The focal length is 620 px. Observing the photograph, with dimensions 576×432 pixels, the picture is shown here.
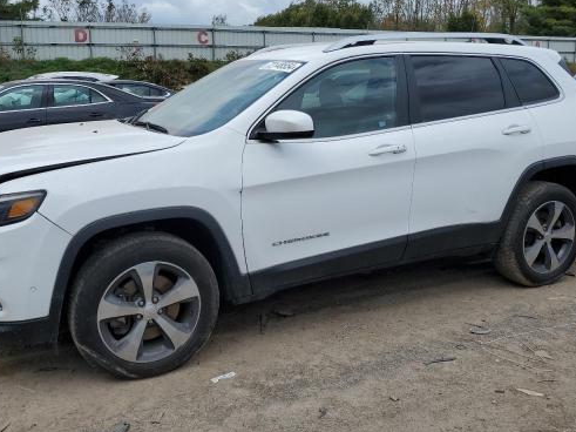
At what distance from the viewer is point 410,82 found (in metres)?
4.02

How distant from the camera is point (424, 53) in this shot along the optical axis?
4129mm

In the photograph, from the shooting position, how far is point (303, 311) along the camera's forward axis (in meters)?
4.24

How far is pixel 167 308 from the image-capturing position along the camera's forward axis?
3.34m

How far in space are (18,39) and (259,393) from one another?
2813cm

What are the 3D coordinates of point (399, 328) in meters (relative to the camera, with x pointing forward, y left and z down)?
(3.99, -0.71, 0.71)

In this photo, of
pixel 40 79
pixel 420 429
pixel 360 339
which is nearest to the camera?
pixel 420 429

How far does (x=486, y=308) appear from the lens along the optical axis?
431 centimetres

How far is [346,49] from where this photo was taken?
3882 mm

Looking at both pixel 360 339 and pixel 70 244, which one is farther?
pixel 360 339

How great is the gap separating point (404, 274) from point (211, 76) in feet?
7.07

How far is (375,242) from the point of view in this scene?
3857 mm

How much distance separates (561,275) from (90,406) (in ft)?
11.5

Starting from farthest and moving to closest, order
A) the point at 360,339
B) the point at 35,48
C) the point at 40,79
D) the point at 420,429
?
the point at 35,48, the point at 40,79, the point at 360,339, the point at 420,429

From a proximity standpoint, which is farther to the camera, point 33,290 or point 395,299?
point 395,299

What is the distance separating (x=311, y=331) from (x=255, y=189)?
1071 mm

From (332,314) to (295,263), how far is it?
0.75m

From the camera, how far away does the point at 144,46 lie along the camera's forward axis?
95.1 feet

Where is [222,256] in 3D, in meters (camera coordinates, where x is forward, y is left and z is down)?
(3.40, 0.36, 0.22)

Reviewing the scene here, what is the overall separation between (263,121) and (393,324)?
1582 mm

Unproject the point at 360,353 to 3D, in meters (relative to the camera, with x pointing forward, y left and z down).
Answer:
(3.63, -0.42, 0.80)

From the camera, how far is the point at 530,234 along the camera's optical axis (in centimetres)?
457

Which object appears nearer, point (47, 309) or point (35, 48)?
point (47, 309)
